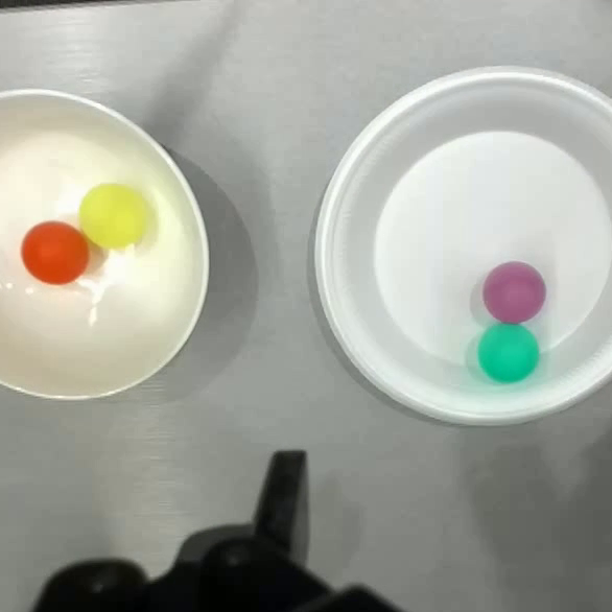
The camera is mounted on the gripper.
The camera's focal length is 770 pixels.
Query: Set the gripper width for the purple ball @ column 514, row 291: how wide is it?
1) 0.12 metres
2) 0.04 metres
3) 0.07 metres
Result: 2) 0.04 metres
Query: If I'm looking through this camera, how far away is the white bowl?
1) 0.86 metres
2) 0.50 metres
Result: 2) 0.50 metres
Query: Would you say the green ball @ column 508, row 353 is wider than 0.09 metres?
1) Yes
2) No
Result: 2) No
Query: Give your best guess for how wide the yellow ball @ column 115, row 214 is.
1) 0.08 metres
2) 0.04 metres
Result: 2) 0.04 metres
